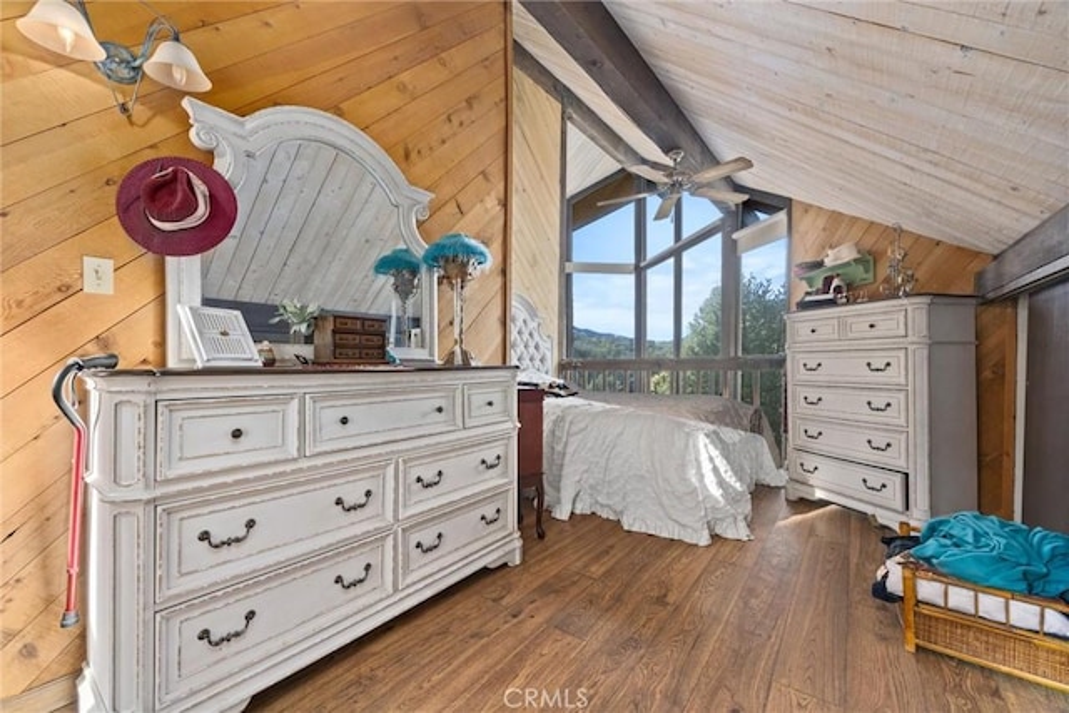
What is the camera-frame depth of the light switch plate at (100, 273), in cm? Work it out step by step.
Edge pixels: (98, 257), (98, 294)
Real span across the line of sight ~ 12.0 cm
Span in the image = 294 - 257 = 37 px
Focal length ~ 460 px
Depth = focal length * real span / span in the image = 460 * 12.0 / 37 = 149.2 cm
